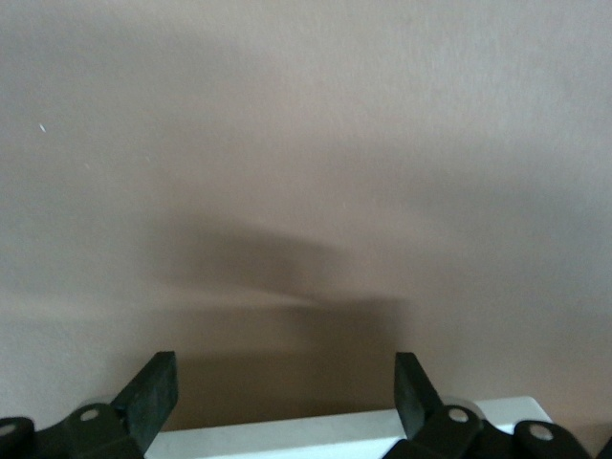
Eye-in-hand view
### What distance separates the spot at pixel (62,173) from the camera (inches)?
about 7.0 inches

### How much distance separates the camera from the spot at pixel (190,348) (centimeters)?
about 22.7 centimeters

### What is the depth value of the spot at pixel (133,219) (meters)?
about 0.190 meters

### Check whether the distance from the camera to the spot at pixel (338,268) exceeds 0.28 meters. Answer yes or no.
no

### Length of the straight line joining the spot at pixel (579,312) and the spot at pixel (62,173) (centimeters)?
about 30.3 centimeters

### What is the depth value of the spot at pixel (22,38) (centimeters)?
about 15.4 centimeters

